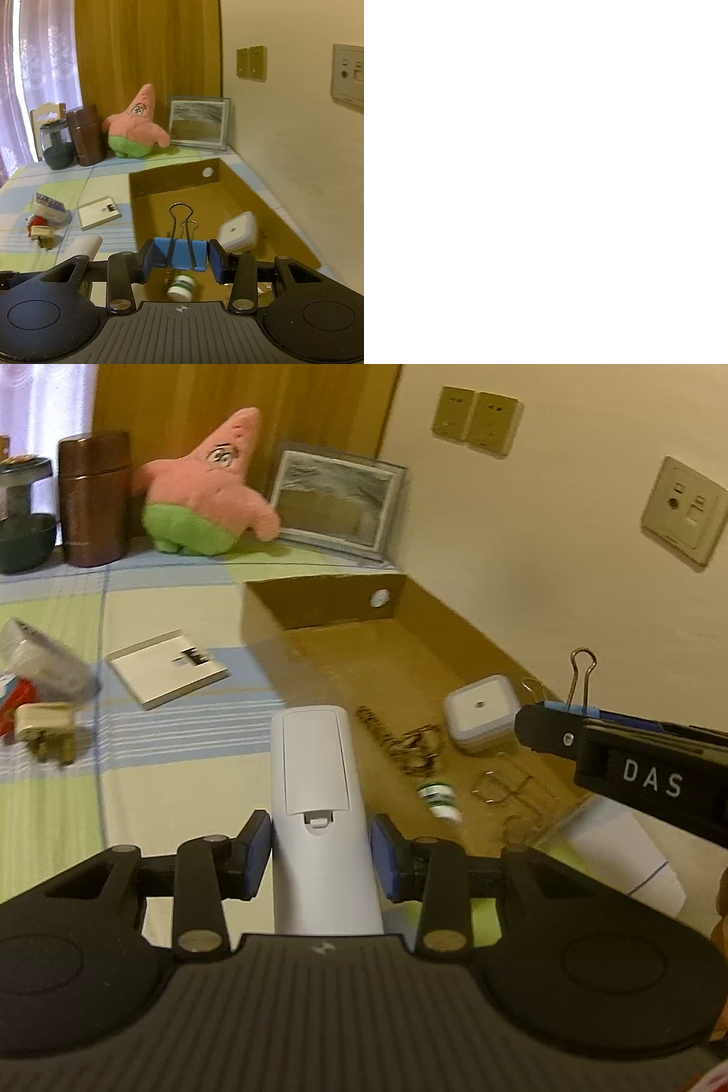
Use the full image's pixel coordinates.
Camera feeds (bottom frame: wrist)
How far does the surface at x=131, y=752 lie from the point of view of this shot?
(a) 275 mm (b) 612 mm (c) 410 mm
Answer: a
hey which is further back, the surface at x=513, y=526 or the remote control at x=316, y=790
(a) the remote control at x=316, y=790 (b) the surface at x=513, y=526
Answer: b
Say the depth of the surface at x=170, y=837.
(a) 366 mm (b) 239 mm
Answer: b
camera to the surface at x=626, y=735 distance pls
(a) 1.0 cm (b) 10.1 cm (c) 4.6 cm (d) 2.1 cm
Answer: b
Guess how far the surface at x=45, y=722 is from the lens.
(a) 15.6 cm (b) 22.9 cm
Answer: b
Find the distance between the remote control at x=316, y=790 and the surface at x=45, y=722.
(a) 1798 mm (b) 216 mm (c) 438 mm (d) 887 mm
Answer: b
